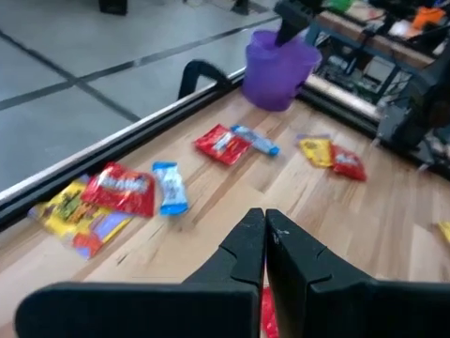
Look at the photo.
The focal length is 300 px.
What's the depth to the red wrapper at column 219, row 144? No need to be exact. 482 mm
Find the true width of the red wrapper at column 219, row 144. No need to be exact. 66 mm
